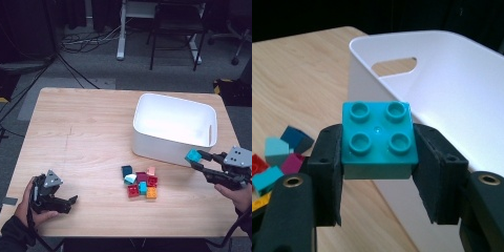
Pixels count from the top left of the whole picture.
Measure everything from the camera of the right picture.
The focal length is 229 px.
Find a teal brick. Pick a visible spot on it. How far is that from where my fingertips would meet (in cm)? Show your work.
Where the fingertips would meet: at (376, 143), depth ≈ 11.2 cm
Teal brick: at (377, 138), depth ≈ 9.8 cm
Forward = object depth - fingertip depth = 9.8 - 11.2 = -1.4 cm
Right of the fingertips ≈ -0.1 cm
Down from the fingertips ≈ -0.3 cm
Total distance = √(forward² + right² + down²) = √((-1.4)² + (-0.1)² + (-0.3)²) = 1.4 cm
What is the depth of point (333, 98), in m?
0.428
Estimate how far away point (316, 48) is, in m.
0.575
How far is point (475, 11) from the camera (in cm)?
162.0
